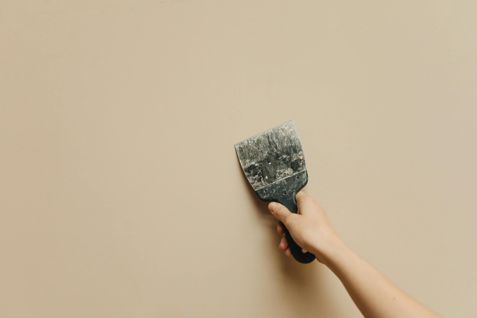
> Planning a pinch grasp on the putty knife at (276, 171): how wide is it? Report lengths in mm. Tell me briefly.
I'd say 92 millimeters.
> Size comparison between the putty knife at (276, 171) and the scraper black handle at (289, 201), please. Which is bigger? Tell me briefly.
The putty knife is the bigger object.
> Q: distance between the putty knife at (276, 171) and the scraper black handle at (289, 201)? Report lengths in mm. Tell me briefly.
Somewhere around 51 millimeters.
